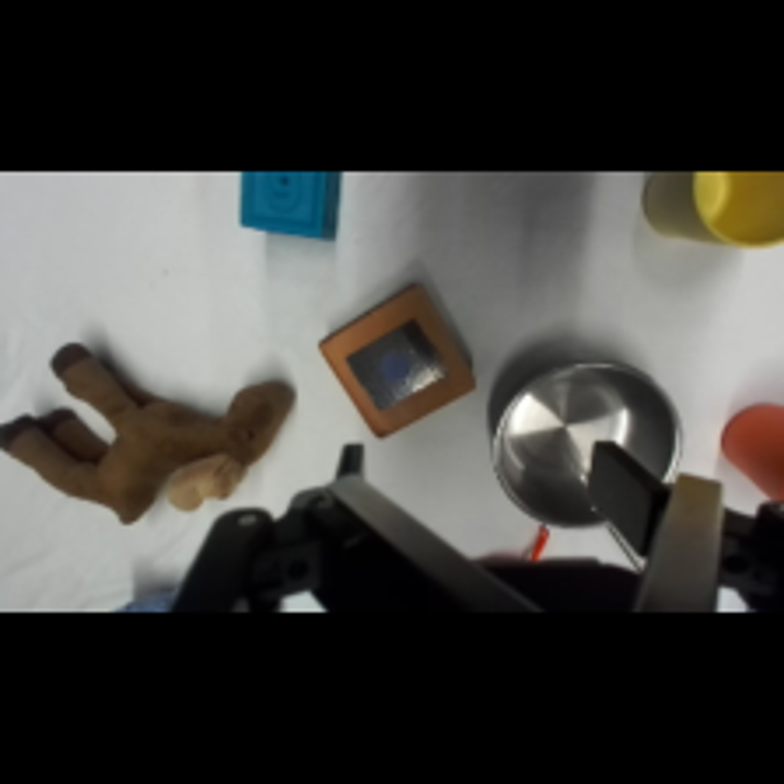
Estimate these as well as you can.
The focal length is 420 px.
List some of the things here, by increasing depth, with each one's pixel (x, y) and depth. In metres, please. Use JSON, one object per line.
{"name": "blue block", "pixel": [302, 204], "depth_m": 0.278}
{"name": "yellow cup", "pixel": [722, 208], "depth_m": 0.296}
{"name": "orange square box", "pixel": [414, 302], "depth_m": 0.300}
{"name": "orange cup", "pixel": [754, 442], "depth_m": 0.319}
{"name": "brown stuffed animal", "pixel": [159, 442], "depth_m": 0.326}
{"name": "metal bowl", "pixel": [544, 442], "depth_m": 0.353}
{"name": "red plastic object", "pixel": [540, 544], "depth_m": 0.379}

